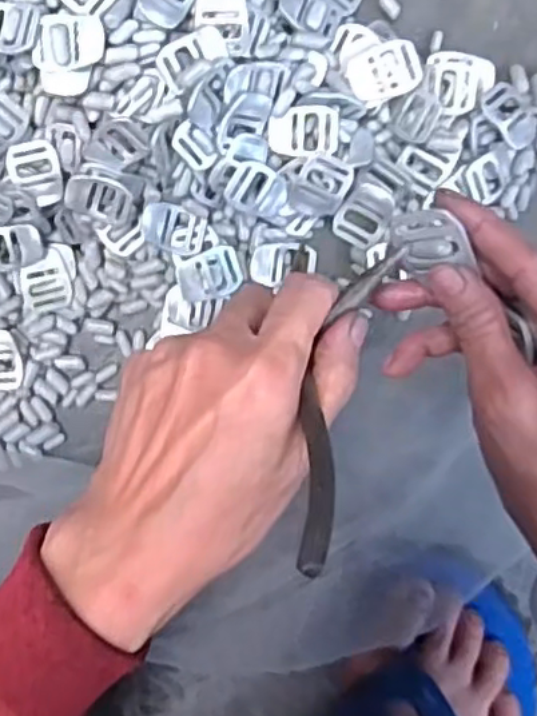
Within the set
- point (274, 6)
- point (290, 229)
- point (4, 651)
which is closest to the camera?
point (4, 651)

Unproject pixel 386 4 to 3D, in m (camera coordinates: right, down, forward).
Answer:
(0.073, -0.214, 0.462)

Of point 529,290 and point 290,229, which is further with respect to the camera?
point 290,229

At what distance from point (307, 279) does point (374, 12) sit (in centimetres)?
24.9

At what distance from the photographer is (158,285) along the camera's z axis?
1.600ft

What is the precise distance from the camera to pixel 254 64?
16.63 inches

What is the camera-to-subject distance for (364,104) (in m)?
0.446

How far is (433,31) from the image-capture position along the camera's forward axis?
0.471 meters

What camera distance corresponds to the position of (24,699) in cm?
26.9

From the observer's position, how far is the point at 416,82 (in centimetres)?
44.2

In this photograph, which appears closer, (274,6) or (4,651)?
(4,651)

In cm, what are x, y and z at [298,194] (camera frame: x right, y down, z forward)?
(1.8, -9.7, 46.3)

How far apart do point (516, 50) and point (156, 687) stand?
0.439m

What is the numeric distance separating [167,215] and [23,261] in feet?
0.309

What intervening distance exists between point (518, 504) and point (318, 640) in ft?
0.801

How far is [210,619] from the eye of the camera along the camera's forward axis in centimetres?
50.2

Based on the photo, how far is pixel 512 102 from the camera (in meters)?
0.470

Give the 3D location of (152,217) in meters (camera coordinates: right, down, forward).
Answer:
(-0.068, -0.084, 0.458)

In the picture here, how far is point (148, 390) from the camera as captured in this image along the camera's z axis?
11.55 inches

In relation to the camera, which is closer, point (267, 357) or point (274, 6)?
point (267, 357)

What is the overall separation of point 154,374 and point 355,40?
260 mm

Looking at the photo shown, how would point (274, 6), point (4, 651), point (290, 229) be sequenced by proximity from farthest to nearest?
point (290, 229) → point (274, 6) → point (4, 651)

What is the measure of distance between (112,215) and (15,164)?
2.53 inches
